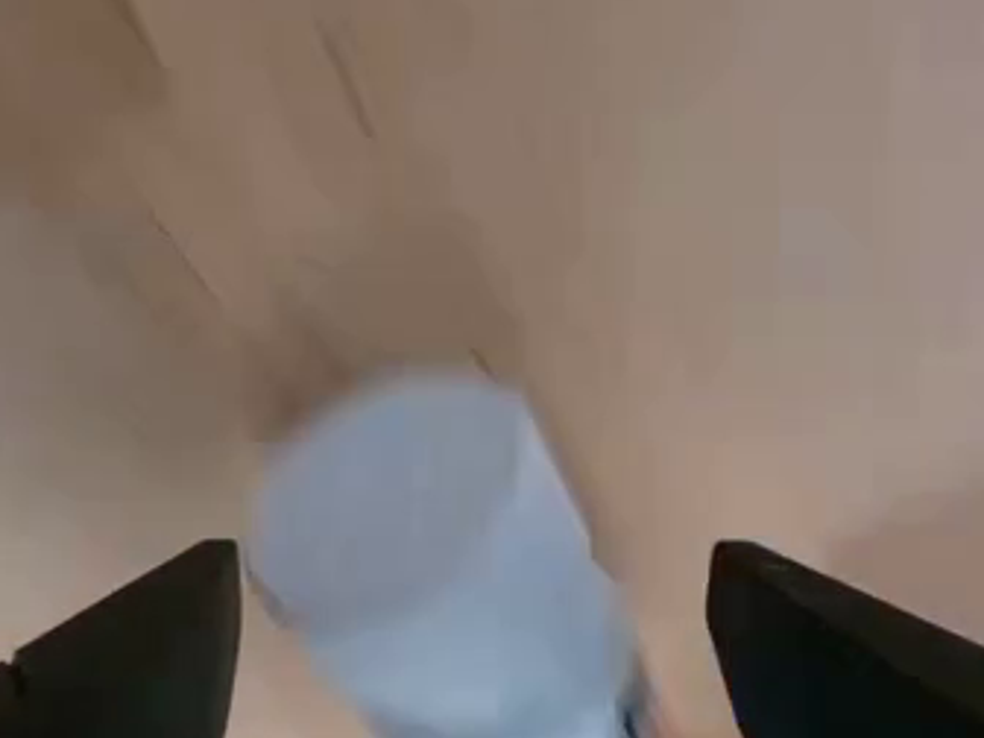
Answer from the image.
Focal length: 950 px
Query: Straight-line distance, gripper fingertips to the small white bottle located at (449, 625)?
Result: 1.1 cm
